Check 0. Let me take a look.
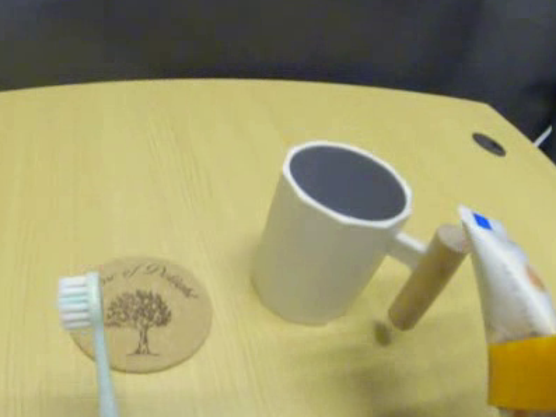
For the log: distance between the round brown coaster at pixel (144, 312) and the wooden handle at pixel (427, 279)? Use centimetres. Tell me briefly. Around 18.0cm, point to point.
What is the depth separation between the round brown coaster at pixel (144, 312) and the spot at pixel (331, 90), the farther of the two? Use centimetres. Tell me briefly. About 38.5cm further away.
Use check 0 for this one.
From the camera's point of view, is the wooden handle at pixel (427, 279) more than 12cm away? yes
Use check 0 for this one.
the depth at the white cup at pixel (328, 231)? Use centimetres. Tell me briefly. Roughly 24.8cm.
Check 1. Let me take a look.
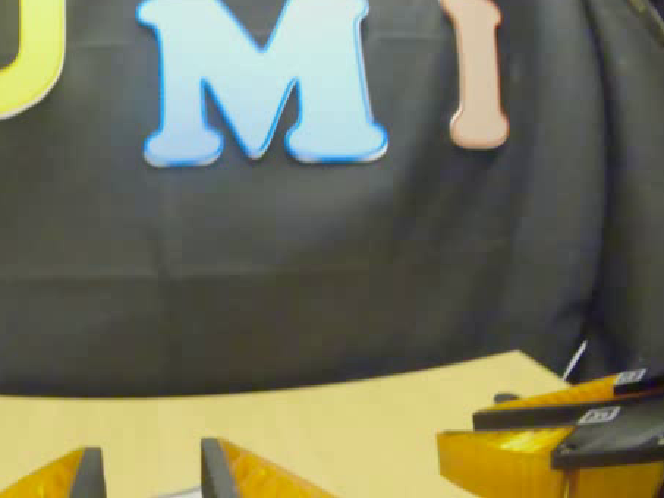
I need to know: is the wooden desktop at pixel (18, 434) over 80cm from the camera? no
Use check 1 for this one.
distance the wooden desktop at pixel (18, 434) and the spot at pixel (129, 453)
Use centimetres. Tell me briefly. Looks like 15.1cm.
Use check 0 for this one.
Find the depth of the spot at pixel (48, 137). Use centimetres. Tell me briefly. Roughly 40.9cm from the viewpoint.
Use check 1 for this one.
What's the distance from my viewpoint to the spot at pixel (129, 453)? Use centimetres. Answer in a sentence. It's about 48.2cm away.
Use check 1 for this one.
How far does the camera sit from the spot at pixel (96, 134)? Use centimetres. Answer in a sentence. I'd say 64.1cm.
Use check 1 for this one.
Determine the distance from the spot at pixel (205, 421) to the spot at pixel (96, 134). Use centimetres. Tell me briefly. 52.6cm
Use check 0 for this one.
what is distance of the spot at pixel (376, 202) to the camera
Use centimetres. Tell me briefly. Maybe 30.2cm.
